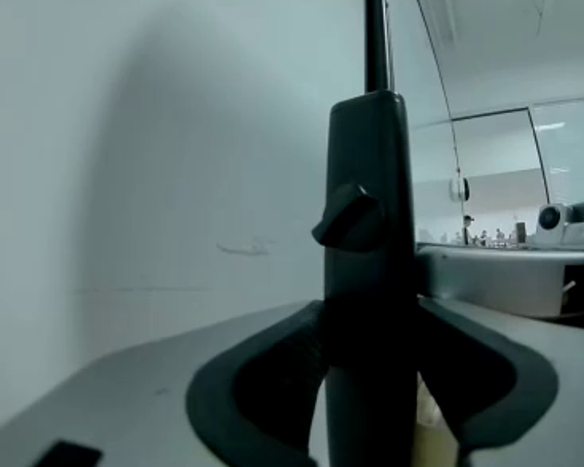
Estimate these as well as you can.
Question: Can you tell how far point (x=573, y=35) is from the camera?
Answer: 70.5 cm

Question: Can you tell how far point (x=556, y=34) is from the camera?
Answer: 82.3 cm

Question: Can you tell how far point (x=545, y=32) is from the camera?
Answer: 89.2 cm

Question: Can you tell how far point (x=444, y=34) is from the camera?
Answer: 143.2 cm

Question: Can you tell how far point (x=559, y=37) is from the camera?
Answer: 81.5 cm

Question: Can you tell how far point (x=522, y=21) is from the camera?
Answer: 96.9 cm

